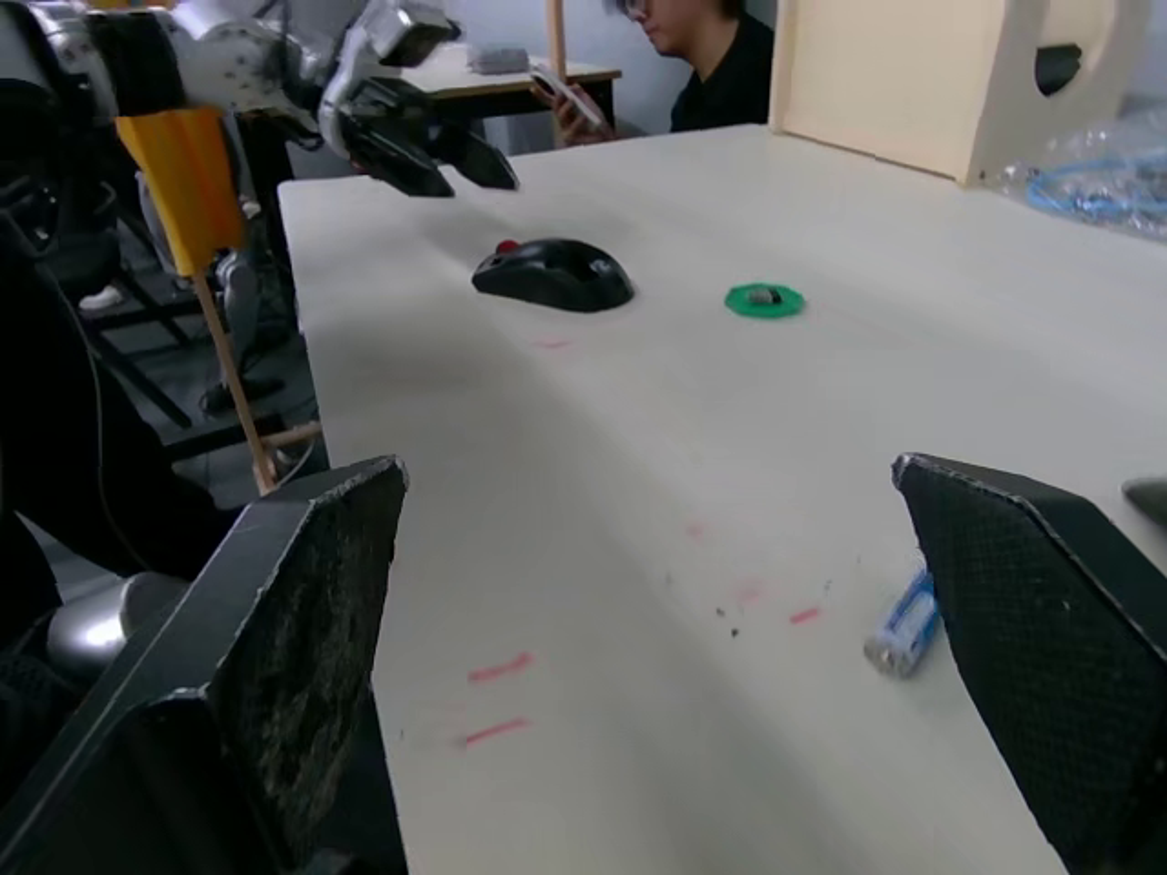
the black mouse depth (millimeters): 439
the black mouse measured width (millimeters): 43
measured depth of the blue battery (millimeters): 205
